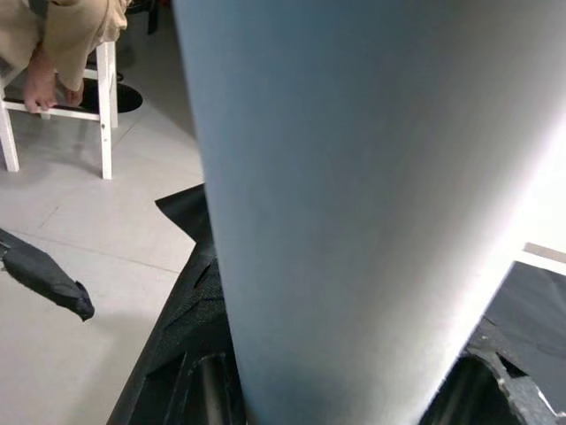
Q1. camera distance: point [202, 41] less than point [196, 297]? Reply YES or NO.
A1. YES

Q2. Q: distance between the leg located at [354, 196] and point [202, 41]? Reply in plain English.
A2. About 1 inch, straight-line.

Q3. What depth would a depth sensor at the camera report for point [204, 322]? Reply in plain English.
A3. Somewhere near 3 inches.

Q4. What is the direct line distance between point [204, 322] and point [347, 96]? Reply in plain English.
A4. Approximately 2 inches.

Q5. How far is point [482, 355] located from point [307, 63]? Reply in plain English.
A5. That's roughly 2 inches.

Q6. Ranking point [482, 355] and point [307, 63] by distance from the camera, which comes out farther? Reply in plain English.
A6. Point [482, 355] is deeper.

